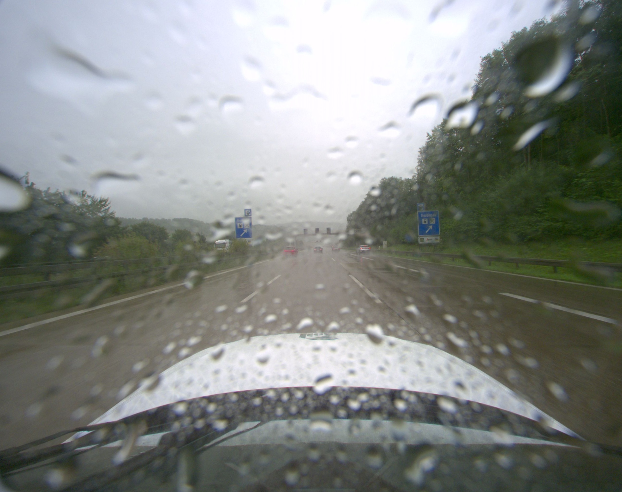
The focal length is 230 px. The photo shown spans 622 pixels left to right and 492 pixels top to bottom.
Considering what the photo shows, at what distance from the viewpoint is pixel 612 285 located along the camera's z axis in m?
7.88

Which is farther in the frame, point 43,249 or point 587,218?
point 43,249

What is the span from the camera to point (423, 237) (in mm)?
26495

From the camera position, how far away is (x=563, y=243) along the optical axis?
14.0 meters

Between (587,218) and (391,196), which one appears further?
(391,196)

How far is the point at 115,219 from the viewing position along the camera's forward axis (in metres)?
35.6

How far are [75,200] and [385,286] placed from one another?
138 ft

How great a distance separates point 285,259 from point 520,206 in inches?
862

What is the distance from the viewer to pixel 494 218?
19.3 meters

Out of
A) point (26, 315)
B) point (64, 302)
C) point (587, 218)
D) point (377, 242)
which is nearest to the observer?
point (26, 315)

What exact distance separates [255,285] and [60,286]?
21030 millimetres

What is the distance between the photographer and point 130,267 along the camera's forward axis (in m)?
9.05

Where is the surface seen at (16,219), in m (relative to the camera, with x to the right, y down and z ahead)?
(-29.99, -2.47, 23.33)

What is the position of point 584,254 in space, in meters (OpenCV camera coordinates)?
(14.14, 0.50, 12.20)

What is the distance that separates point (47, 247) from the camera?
26838 mm

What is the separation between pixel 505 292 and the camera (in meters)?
7.06

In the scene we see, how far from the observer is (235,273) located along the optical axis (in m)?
27.0

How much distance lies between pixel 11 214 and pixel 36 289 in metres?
28.5

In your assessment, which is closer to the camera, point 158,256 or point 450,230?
point 158,256

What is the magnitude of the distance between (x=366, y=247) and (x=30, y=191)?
42.2m

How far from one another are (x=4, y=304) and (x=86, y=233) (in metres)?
34.5

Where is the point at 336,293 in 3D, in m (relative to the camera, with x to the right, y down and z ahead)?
(0.71, 1.57, 7.65)

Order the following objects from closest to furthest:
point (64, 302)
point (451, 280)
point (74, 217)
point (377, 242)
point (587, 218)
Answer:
point (64, 302)
point (587, 218)
point (451, 280)
point (74, 217)
point (377, 242)
